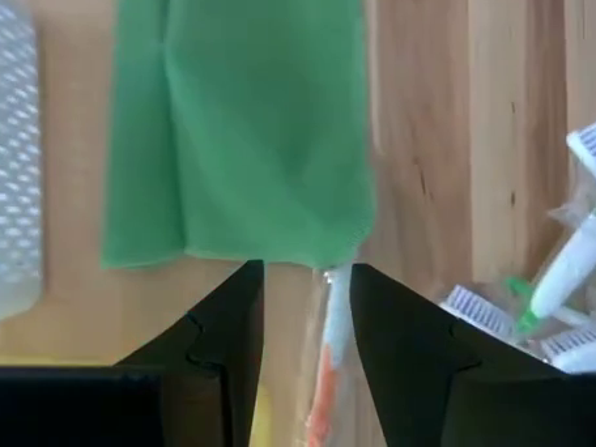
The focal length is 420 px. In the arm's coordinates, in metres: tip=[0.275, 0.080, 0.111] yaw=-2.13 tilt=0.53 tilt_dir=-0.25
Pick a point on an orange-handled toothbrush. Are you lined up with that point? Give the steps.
Orange-handled toothbrush: pixel (328, 369)
Where the gripper would land: (329, 285)
Offset right in the image ≈ -0.002 m
Offset up in the image ≈ -0.040 m
Image right, in the arm's axes = (cos(yaw), sin(yaw)) = (cos(-2.13), sin(-2.13)) = (-0.531, -0.848)
Image up, in the arm's axes = (-sin(yaw), cos(yaw)) = (0.848, -0.531)
Move = offset right · image right + offset up · image up = -0.002 · (-0.531, -0.848) + (-0.040) · (0.848, -0.531) = (-0.033, 0.023) m
New position = tip + move = (0.275, 0.080) + (-0.033, 0.023) = (0.242, 0.103) m
Length of the move = √((-0.033)² + 0.023²) = 0.040 m
Lined up (within 0.02 m)? 0.040 ≥ 0.02, so no
